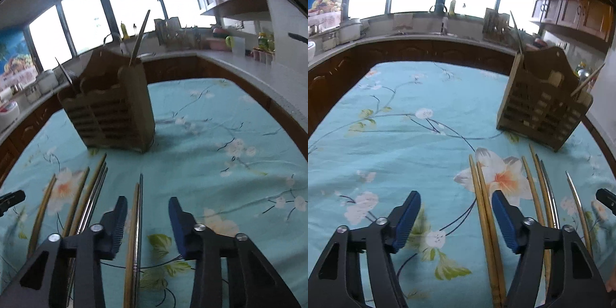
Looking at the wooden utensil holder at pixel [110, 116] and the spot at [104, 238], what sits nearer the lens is the spot at [104, 238].
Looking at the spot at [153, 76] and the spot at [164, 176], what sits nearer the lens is the spot at [164, 176].
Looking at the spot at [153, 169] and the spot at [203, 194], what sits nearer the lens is the spot at [203, 194].
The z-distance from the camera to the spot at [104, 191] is 20 cm.
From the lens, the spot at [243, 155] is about 19 cm away.
